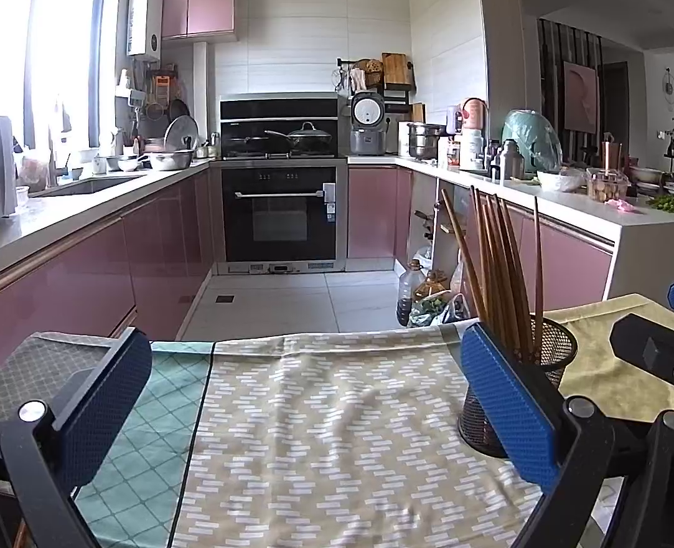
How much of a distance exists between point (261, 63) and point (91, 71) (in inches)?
51.49

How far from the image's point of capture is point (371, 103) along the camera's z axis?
8.718 ft

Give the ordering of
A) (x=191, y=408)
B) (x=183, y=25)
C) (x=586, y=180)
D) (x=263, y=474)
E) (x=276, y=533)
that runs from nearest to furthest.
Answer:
(x=276, y=533), (x=263, y=474), (x=191, y=408), (x=586, y=180), (x=183, y=25)

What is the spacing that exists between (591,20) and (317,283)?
12.163ft

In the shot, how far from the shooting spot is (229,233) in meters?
2.479

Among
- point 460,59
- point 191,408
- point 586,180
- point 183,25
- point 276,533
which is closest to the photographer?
point 276,533

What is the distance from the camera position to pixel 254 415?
33.3 cm

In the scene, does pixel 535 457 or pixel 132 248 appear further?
pixel 132 248

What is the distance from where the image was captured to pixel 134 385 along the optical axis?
3.80 inches

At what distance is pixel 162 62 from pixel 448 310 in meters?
2.680

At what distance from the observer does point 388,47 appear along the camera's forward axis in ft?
8.717

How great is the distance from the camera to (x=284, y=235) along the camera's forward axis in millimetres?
2544

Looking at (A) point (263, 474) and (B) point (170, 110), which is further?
(B) point (170, 110)

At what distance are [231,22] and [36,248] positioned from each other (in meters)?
2.378

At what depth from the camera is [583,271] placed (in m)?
0.827

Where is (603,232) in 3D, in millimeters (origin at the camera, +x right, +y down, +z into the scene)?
(626, -71, 737)

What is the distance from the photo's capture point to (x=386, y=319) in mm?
2061

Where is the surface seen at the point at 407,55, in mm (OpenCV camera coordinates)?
(608, -1735, 2698)

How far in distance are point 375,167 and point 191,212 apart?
47.30 inches

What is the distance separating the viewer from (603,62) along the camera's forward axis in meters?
2.981

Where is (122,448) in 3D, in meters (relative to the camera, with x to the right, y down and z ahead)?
(-0.177, 0.157, 0.267)

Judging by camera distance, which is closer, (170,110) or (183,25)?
(183,25)

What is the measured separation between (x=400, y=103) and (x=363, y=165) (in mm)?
803
